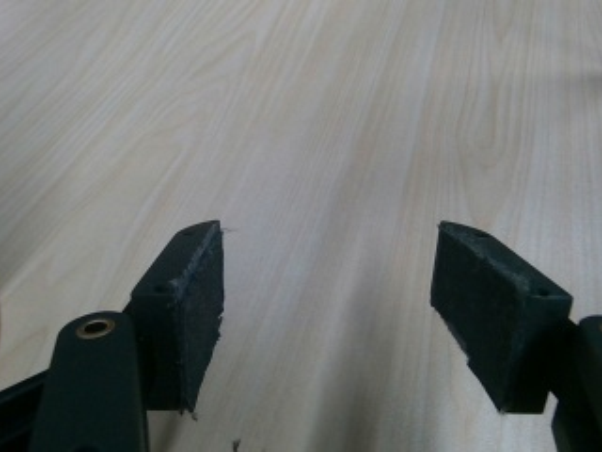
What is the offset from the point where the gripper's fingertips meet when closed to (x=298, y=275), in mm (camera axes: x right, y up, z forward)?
(-9, -14, 63)

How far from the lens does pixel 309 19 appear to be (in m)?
0.30

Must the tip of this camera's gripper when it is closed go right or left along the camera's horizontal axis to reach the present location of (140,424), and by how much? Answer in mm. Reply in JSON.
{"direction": "left", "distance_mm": 27}

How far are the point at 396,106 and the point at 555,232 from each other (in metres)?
0.11

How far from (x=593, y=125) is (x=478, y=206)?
0.09 m

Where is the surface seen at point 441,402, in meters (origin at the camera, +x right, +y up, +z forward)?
(0.049, -0.061, 0.143)

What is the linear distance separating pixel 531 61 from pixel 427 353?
0.662 feet

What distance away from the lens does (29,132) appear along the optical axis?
0.25 m

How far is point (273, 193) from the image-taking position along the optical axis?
0.21 m

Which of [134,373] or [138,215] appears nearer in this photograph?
[134,373]

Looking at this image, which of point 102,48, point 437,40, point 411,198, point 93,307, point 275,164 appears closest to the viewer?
point 93,307

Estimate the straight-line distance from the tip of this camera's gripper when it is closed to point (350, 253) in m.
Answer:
0.07

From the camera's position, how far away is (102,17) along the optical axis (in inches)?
13.26

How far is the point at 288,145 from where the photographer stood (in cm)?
22.5

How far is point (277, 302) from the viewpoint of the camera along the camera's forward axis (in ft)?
0.56

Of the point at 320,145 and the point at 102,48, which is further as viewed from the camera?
the point at 102,48

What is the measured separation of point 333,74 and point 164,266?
214 millimetres

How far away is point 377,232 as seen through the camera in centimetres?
18.7

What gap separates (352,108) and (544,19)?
0.16 m

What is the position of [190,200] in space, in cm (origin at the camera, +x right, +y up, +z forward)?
(-5.6, 1.3, 20.7)

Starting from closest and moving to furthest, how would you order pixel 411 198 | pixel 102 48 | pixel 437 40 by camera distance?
pixel 411 198 → pixel 437 40 → pixel 102 48

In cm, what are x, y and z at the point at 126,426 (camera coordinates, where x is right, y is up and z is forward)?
(-2.1, -2.5, 4.9)

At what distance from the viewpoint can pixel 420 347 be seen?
154mm

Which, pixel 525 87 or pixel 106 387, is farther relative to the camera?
pixel 525 87

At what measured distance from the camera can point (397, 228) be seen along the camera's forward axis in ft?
0.61

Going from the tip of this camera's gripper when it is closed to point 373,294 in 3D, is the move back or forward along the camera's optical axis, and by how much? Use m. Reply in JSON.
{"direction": "forward", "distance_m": 0.055}

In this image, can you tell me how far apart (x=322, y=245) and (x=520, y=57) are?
18.3cm
